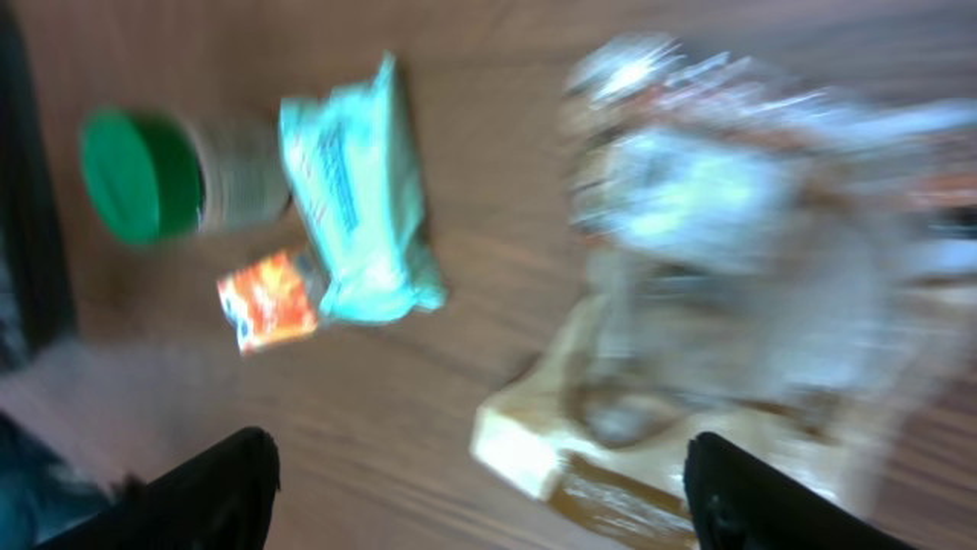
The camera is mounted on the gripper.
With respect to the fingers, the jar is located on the left.
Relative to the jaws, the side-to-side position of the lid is 16 cm to the left.
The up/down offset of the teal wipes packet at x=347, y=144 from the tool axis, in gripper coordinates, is 3 cm up.
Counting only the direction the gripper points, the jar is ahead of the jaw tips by 17 cm.
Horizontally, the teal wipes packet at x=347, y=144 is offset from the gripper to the left.
